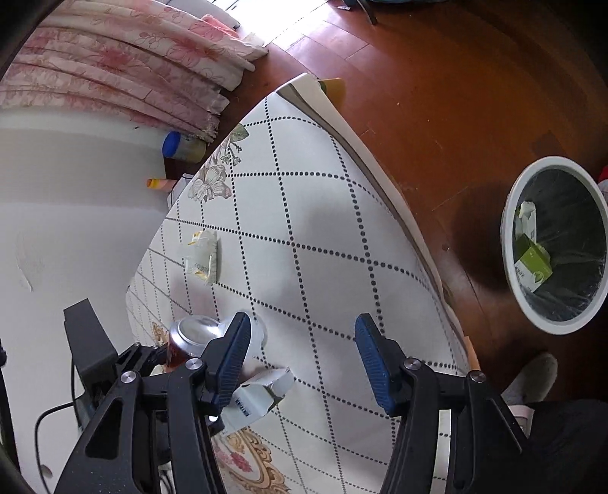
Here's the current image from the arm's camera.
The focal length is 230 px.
From the viewpoint of this photo, point column 259, row 315 is 7.7 inches away.
Point column 399, row 247 lies at a distance from point column 259, row 315 of about 5.0 inches.
The scene depth at point column 350, row 166 is 6.2 inches.
Looking through the camera, point column 322, row 77 is about 24.5 inches away.
From the lens, point column 426, row 110 is about 18.5 inches away.
For point column 298, row 260 versus point column 380, row 257, the deeper object is point column 298, row 260.
The depth of point column 399, row 247 is 5.4 inches.
